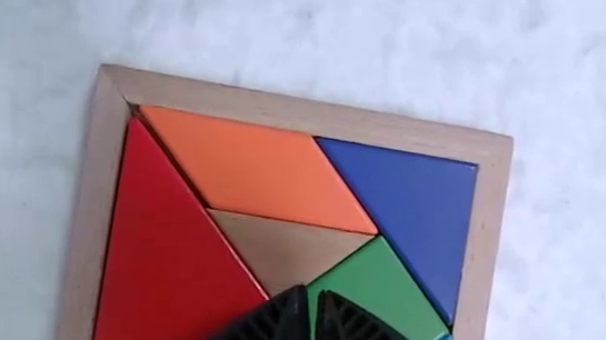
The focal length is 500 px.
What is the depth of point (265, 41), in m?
0.15
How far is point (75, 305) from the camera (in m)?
0.14
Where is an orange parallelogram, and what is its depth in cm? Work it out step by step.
Position in the image: (256, 168)
Edge pixels: (251, 213), (266, 127)
Apparent size = √((266 − 251)² + (213 − 127)²) = 87 px
True size ≈ 2.5 cm
Depth = focal length × true size / apparent size = 500 × 2.5 / 87 = 14.4 cm
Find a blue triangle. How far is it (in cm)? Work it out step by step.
Position in the image: (413, 203)
Edge pixels: (381, 233), (475, 166)
Apparent size = √((475 − 381)² + (233 − 166)²) = 115 px
True size ≈ 3.3 cm
Depth = focal length × true size / apparent size = 500 × 3.3 / 115 = 14.3 cm
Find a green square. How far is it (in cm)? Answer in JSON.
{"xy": [385, 297], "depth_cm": 14.3}
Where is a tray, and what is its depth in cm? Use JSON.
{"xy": [90, 248], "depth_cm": 14.4}
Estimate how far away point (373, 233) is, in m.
0.14
